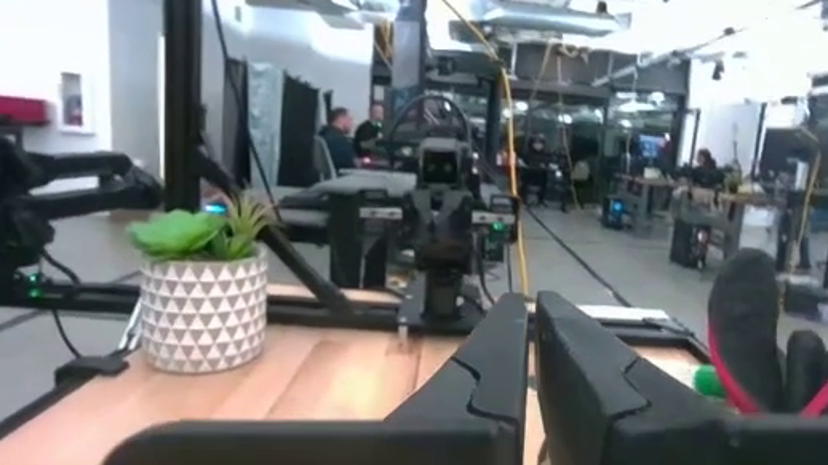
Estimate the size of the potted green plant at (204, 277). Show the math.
Real span ≈ 17.8 cm
Edges: (198, 213), (215, 372)
Span in pixels = √((215 − 198)² + (372 − 213)²) = 160 px
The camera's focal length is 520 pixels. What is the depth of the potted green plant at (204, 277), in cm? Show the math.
Depth = focal length × real span / span in pixels = 520 × 17.8 / 160 = 57.9 cm
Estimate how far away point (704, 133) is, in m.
5.739
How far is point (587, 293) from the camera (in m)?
3.925
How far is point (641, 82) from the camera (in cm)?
596.8
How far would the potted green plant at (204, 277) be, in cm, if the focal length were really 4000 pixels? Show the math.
Depth = focal length × real span / span in pixels = 4000 × 17.8 / 160 = 445.0 cm
